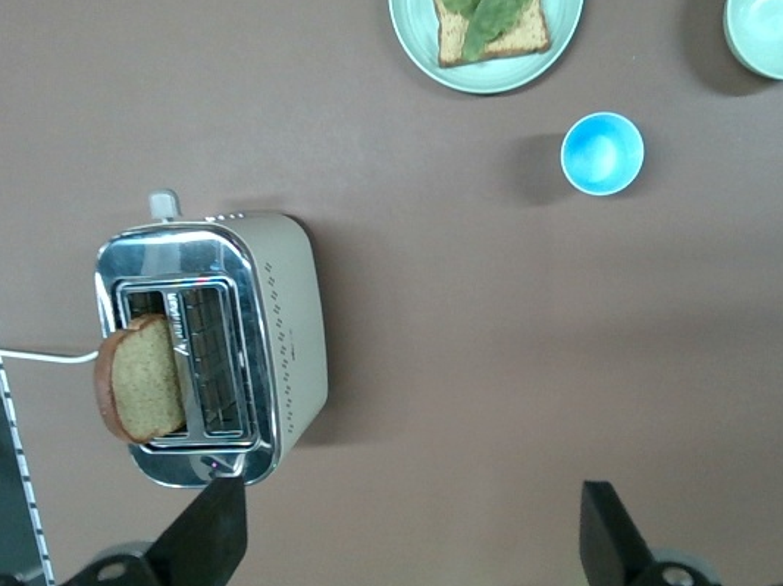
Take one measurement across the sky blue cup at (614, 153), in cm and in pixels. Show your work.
Physical span ≈ 8.2 cm
Edge pixels: (561, 153), (644, 153)
Apparent span = 644 - 561 = 83 px
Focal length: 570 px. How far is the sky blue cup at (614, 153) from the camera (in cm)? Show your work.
Depth = focal length × physical span / apparent span = 570 × 8.2 / 83 = 56.3 cm
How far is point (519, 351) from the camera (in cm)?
66.8
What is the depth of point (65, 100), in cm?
65.5
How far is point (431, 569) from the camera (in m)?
0.732
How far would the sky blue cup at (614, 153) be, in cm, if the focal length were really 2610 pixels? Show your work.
Depth = focal length × physical span / apparent span = 2610 × 8.2 / 83 = 257.9 cm
